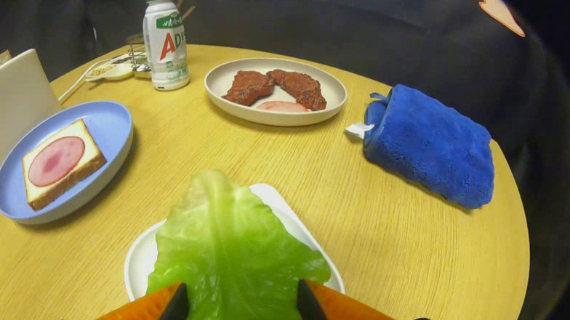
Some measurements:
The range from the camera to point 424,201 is 10.0 in.
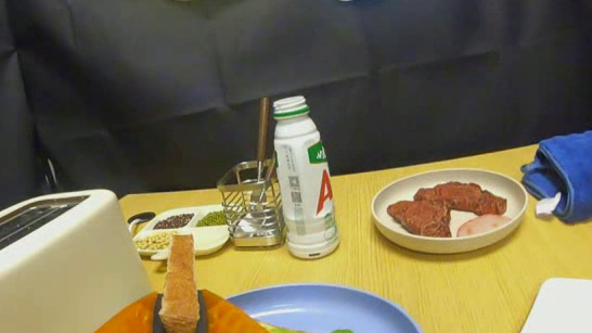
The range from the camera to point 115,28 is 26.0 in.
